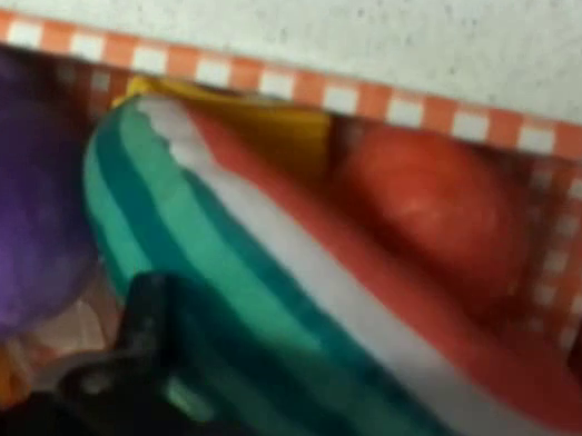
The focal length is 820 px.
Is the watermelon near (327,305) nearer the camera than point (392,48), or is it the reverse?
the watermelon near (327,305)
Depth comparison between point (51,86) and point (193,172): which is farther?
point (51,86)
Please report the distance between the lens and point (86,405). In millimeters, please.
109 millimeters
Estimate how far from the lens point (55,151) is. In millimeters, please.
180 millimeters
